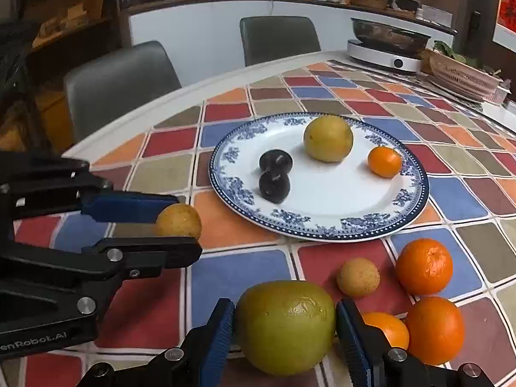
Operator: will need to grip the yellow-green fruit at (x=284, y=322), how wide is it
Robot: It measures about 0.044 metres.
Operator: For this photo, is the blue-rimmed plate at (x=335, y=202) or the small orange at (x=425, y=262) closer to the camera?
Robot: The closer one is the small orange.
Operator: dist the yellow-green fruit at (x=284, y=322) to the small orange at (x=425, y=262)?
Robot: Approximately 0.104 metres.
